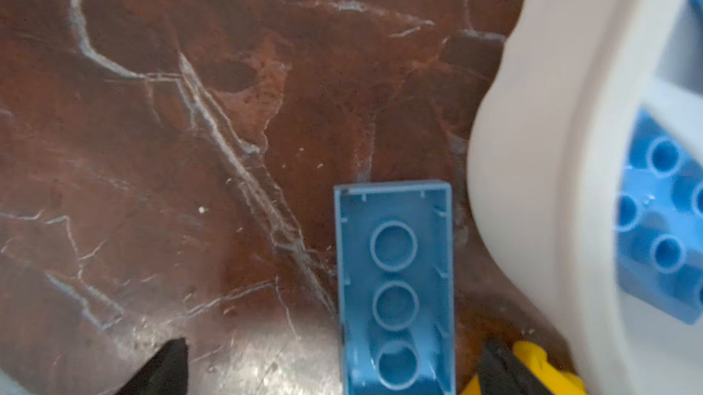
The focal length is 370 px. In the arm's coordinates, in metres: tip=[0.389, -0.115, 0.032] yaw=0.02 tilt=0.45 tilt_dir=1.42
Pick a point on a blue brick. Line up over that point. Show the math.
Blue brick: at (396, 308)
Going straight down, the gripper lands at: (326, 323)
Error right in the picture ≈ 0.019 m
Error up in the picture ≈ 0.009 m
Picture right, in the arm's axes = (cos(yaw), sin(yaw)) = (cos(0.02), sin(0.02)) = (1.000, 0.020)
Picture up, in the arm's axes = (-sin(yaw), cos(yaw)) = (-0.020, 1.000)
Move = error right * picture right + error up * picture up = 0.019 * (1.000, 0.020) + 0.009 * (-0.020, 1.000) = (0.019, 0.009) m
New position = tip + move = (0.389, -0.115) + (0.019, 0.009) = (0.408, -0.106) m
Length of the move = sqrt(0.019^2 + 0.009^2) = 0.021 m
Already lined up (within 0.02 m)? 0.021 >= 0.02, so no
